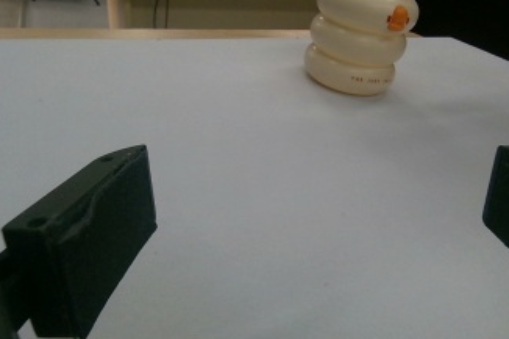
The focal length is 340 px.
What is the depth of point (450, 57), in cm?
55.4
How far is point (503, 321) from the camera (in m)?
0.166
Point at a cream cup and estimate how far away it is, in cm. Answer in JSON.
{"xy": [373, 50], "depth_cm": 32.9}
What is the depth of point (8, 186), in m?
0.181
